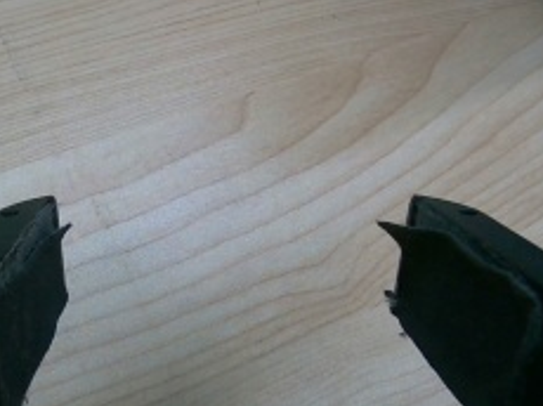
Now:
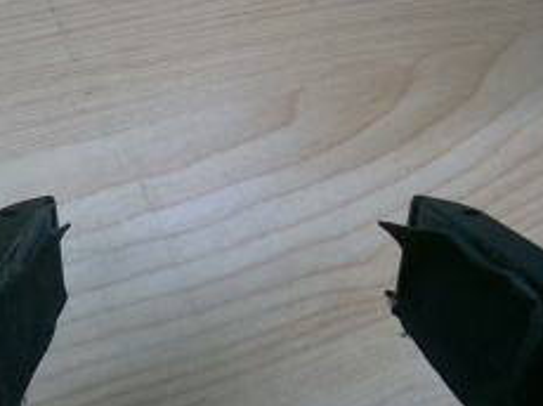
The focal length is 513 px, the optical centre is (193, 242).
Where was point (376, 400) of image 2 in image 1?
[334, 400]
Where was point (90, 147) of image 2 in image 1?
[41, 167]
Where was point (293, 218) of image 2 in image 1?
[247, 224]
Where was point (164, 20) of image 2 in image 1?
[111, 31]
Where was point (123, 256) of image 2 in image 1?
[78, 275]
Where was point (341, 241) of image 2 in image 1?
[295, 245]
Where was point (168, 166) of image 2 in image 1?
[120, 181]
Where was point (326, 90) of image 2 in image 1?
[277, 92]
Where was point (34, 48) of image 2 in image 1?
out of view
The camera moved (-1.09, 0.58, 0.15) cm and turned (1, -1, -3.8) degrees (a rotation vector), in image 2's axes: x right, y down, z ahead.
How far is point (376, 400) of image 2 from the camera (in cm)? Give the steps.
Same point in image 1: (334, 400)
Lens distortion: small
Without the rotation = (334, 400) rotated by (-1, 1, 3.8) degrees = (333, 420)
Parallax in x = 333 - 376 = -43 px
Pixels from centre = 333 - 193 = 140 px
Depth = (focal length * move right - pixels from centre * move ahead) / parallax = (513 * (-1.09) - 140 * 0.15) / (-43) = (-559.17 - 21) / (-43) = -580.17 / (-43) = 13.5 cm
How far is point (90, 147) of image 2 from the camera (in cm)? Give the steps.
Same point in image 1: (41, 167)
Lens distortion: small
Without the rotation = (41, 167) rotated by (-1, 1, 3.8) degrees = (56, 167)
Parallax in x = 56 - 90 = -34 px
Pixels from centre = 56 - 193 = -137 px
Depth = (focal length * move right - pixels from centre * move ahead) / parallax = (513 * (-1.09) - (-137) * 0.15) / (-34) = (-559.17 - (-20.55)) / (-34) = -538.62 / (-34) = 15.8 cm
